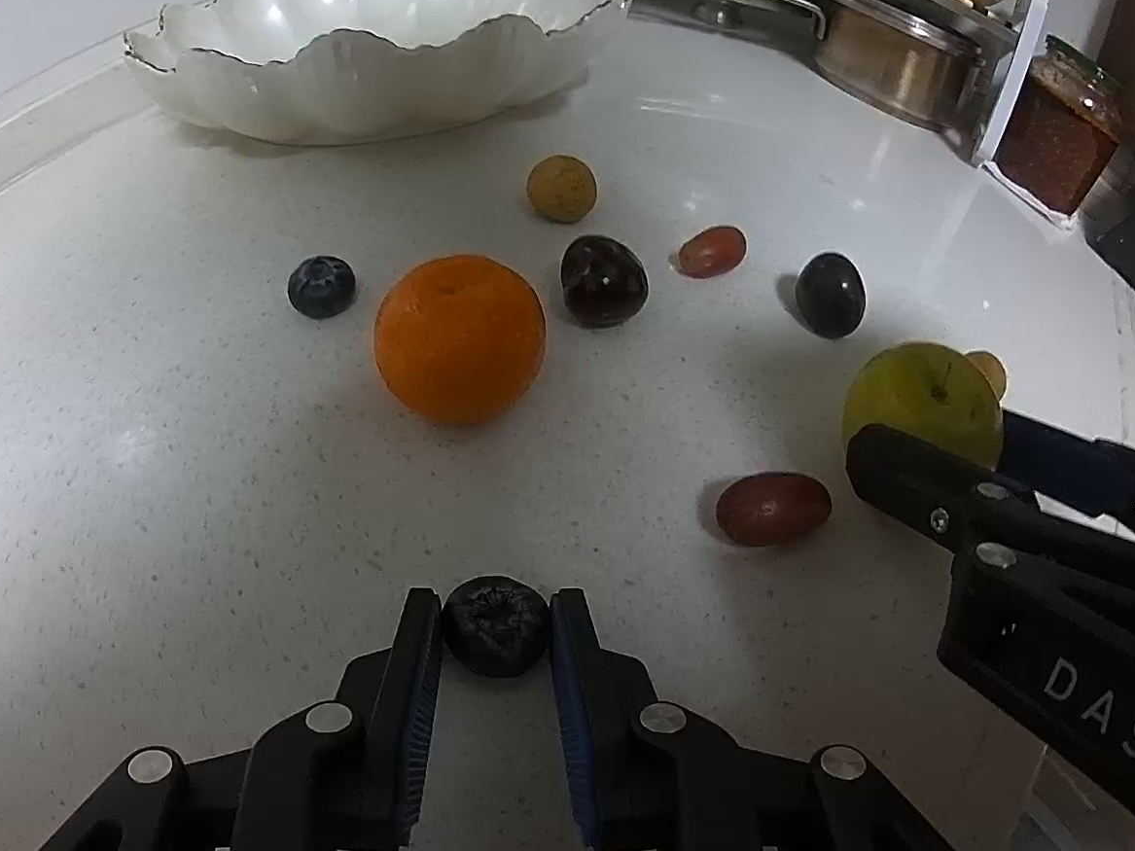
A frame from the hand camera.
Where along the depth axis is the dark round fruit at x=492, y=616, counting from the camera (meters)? 0.123 meters
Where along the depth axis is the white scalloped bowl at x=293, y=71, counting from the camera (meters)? 0.188 meters
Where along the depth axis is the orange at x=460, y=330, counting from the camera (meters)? 0.147 meters
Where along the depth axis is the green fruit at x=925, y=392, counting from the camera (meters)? 0.121 meters
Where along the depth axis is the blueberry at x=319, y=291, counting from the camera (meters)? 0.188 meters
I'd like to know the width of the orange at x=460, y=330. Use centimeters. 4.5 centimeters
